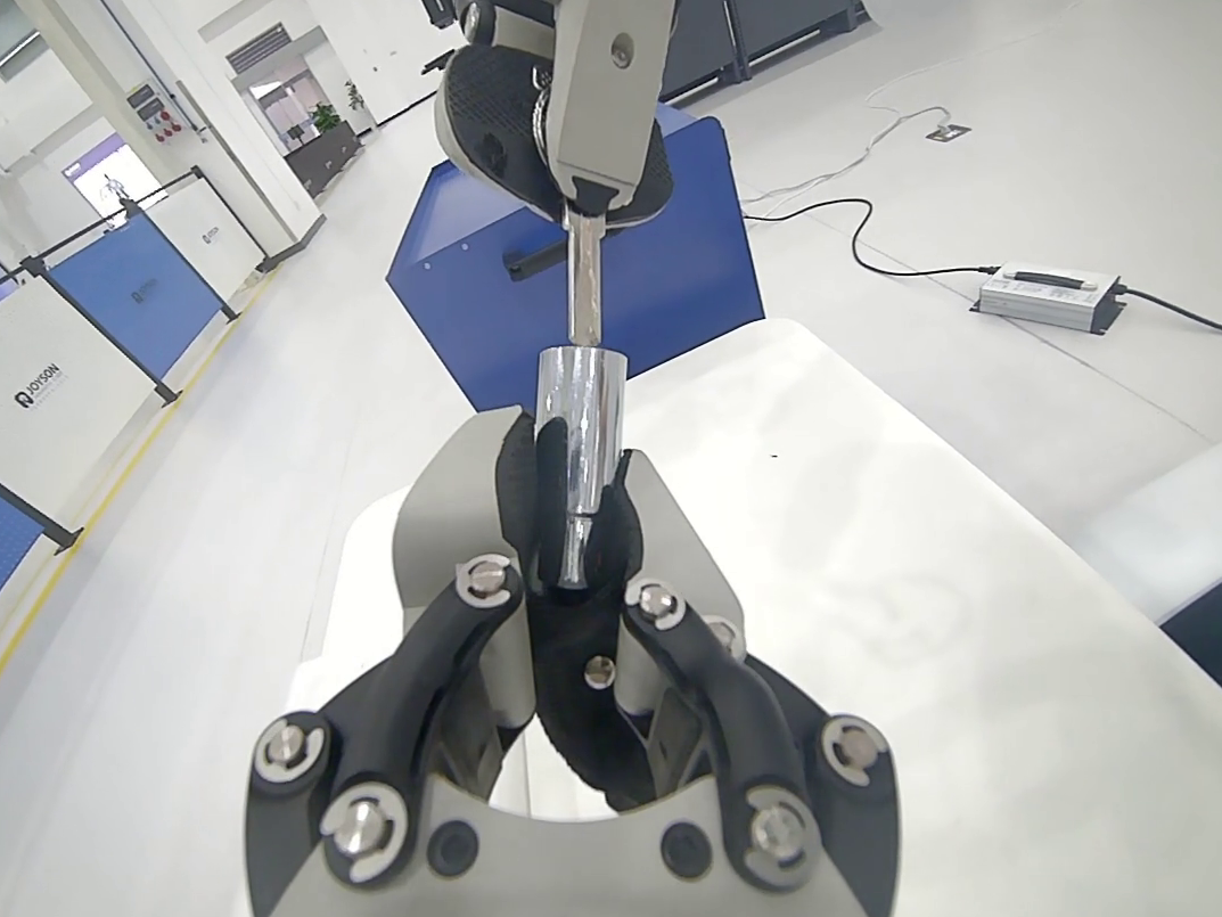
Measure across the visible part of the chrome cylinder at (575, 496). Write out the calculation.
True size ≈ 5.1 cm
Edges: (570, 587), (584, 346)
Apparent size = √((584 - 570)² + (587 - 346)²) = 241 px
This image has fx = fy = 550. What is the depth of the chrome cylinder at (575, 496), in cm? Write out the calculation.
Depth = focal length · true size / apparent size = 550 · 5.1 / 241 = 11.6 cm
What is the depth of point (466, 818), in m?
0.06
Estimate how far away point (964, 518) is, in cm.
37.7
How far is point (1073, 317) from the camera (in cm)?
118.9
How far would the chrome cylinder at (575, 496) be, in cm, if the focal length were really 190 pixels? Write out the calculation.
Depth = focal length · true size / apparent size = 190 · 5.1 / 241 = 4.0 cm
